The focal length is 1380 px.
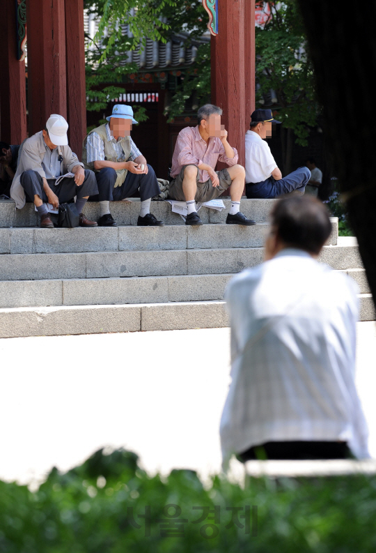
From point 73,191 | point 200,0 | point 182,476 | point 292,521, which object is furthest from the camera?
point 200,0

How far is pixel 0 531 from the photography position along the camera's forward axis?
367 centimetres

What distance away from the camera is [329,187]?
3409cm

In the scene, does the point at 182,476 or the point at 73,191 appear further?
the point at 73,191

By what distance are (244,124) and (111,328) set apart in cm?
582

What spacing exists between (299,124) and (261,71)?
1.98 meters

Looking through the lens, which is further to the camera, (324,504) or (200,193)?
(200,193)

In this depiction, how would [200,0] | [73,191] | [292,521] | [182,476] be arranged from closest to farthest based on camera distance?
1. [292,521]
2. [182,476]
3. [73,191]
4. [200,0]

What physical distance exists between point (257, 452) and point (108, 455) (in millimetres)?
517

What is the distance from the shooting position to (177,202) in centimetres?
1695

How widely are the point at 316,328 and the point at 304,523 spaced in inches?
43.9

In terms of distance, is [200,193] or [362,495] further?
[200,193]

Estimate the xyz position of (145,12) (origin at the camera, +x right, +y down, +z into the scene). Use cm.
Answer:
(-62, -388, 2037)

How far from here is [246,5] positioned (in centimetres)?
2016

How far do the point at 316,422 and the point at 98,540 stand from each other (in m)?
1.25

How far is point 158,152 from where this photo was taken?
34.7m

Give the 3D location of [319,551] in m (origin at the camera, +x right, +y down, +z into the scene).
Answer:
(0.31, 0.65, 3.29)

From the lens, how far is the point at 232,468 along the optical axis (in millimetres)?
4289

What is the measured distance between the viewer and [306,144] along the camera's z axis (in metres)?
31.2

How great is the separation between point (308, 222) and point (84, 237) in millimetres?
11199

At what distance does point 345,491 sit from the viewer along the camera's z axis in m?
3.96

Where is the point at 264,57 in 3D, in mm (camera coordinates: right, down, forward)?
(1564, -4486, 28406)

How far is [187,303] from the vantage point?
581 inches
